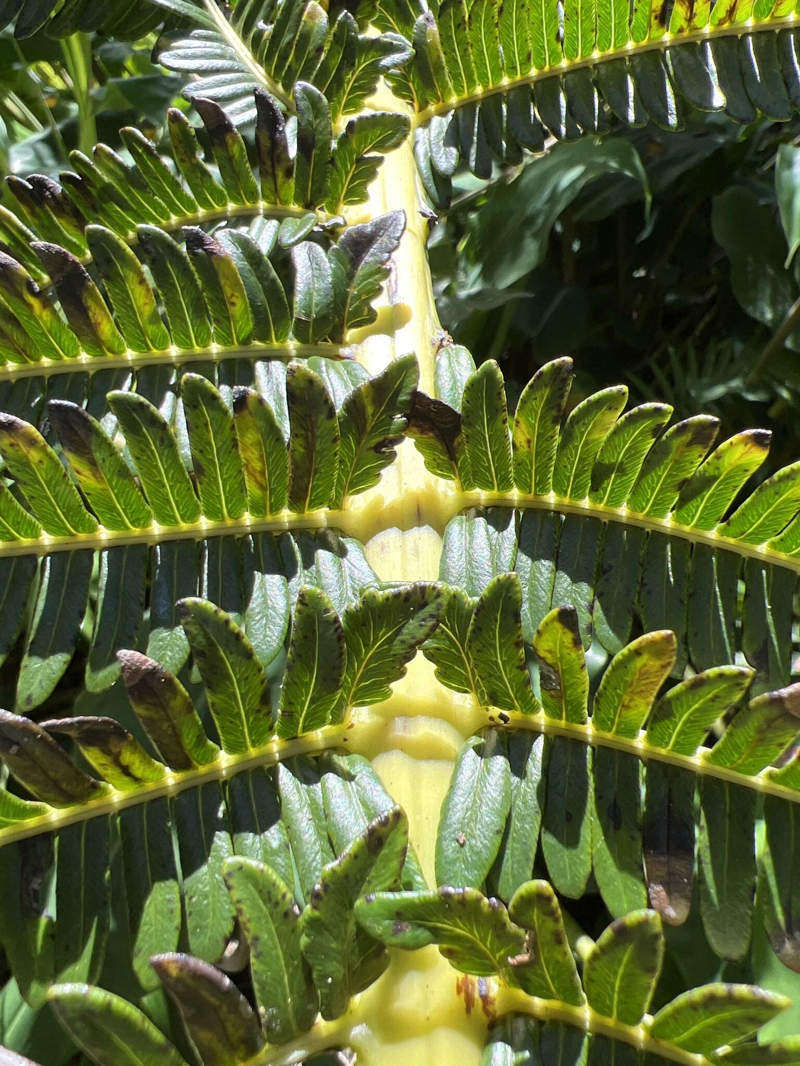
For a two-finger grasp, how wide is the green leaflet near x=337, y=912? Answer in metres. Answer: 0.018
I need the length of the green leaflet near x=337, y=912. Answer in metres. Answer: 0.047
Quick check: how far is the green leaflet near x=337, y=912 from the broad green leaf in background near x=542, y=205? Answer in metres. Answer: 0.350
